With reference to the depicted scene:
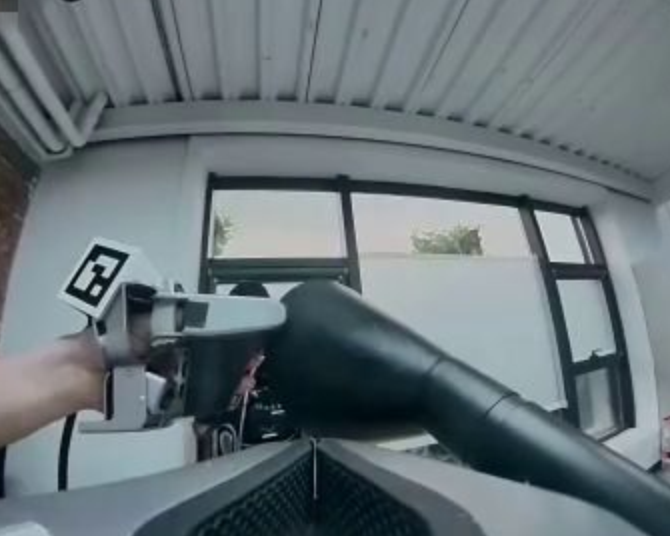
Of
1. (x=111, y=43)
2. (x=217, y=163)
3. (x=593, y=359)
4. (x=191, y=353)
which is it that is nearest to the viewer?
(x=191, y=353)

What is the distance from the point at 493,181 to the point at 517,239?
55.6 cm

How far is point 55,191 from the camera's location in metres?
1.496

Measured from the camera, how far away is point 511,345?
6.751ft

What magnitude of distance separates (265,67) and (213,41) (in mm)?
333

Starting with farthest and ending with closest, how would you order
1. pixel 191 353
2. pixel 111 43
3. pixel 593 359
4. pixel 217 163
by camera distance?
1. pixel 593 359
2. pixel 217 163
3. pixel 111 43
4. pixel 191 353

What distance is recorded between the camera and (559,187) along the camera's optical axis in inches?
97.02

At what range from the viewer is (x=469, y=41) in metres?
1.502

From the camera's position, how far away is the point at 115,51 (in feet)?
4.238

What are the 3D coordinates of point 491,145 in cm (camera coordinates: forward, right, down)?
(211.6, 117.8, -93.6)

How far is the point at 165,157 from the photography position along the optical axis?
1723 millimetres

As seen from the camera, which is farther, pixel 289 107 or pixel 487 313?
pixel 487 313

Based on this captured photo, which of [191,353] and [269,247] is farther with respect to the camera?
[269,247]

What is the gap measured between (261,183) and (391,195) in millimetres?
982

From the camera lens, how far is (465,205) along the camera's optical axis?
247.9 centimetres

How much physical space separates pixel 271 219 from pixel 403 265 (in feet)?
3.172

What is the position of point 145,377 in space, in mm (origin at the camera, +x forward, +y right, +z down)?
(185, -136, 77)

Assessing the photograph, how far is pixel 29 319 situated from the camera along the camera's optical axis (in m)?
1.209

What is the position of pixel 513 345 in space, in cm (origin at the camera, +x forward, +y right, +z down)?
(206.1, 133.5, 55.3)

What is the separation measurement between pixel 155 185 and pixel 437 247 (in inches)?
78.15

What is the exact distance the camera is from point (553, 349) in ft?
6.948

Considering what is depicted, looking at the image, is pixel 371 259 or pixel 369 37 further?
pixel 371 259

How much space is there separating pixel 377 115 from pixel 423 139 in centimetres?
35.4
